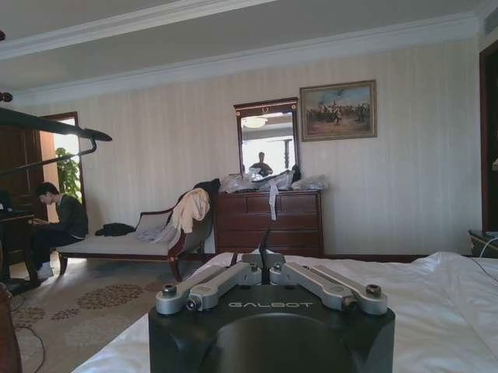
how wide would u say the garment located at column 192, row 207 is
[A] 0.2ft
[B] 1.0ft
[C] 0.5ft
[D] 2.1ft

B

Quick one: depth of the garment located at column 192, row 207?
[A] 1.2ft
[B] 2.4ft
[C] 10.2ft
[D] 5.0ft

C

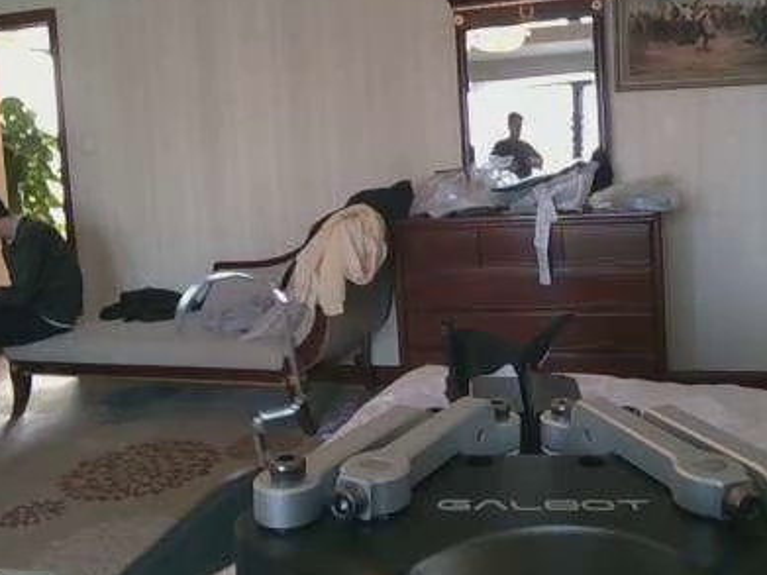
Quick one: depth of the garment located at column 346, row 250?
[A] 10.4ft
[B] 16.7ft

A

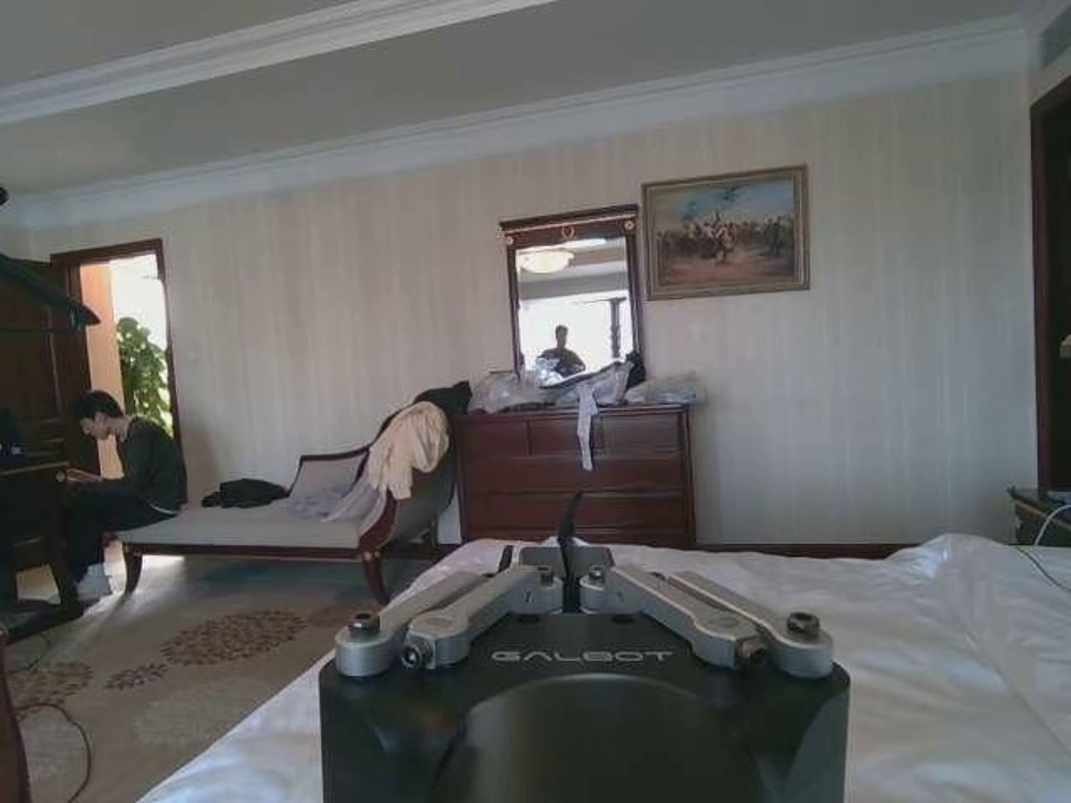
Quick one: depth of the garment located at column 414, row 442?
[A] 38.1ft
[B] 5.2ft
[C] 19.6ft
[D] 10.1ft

D

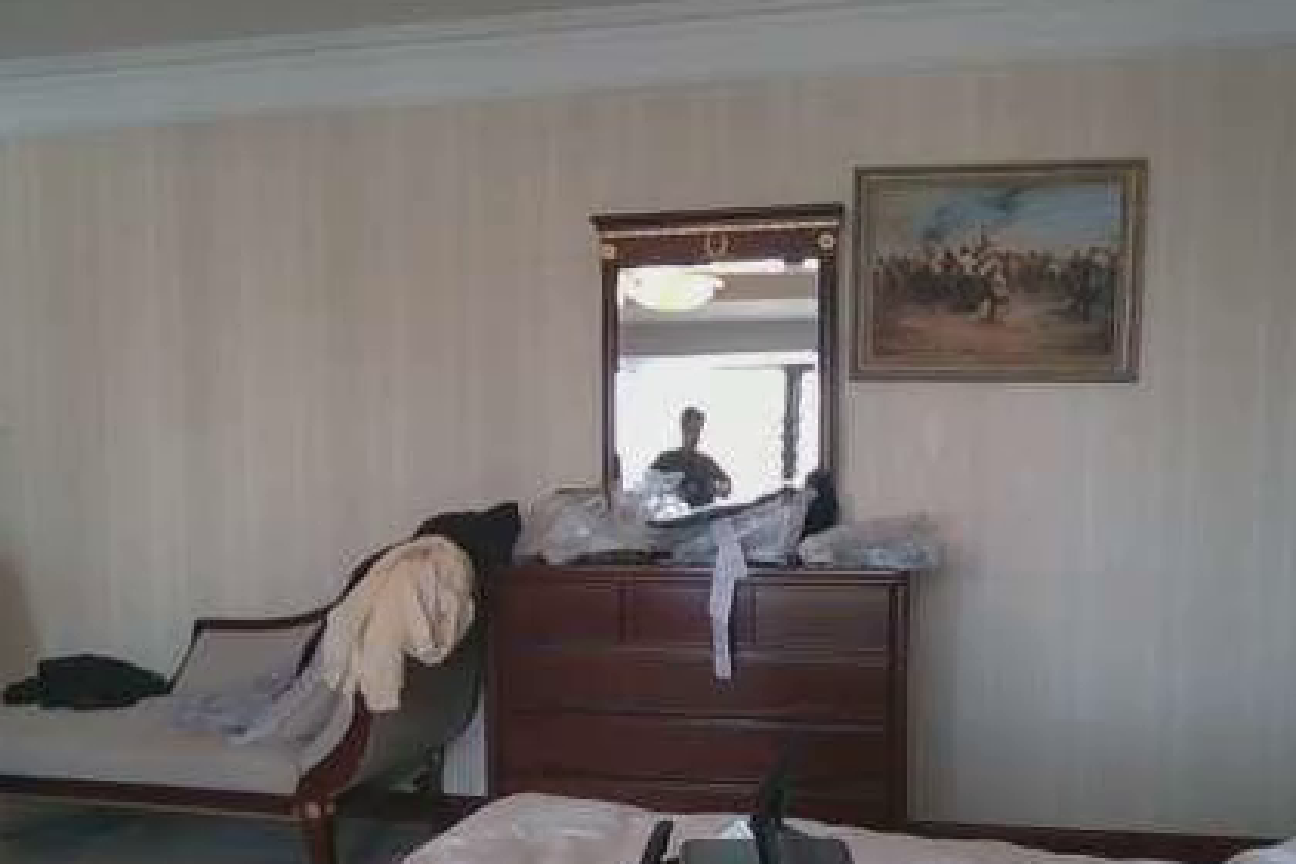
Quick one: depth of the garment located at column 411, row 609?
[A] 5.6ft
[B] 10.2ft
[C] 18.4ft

B

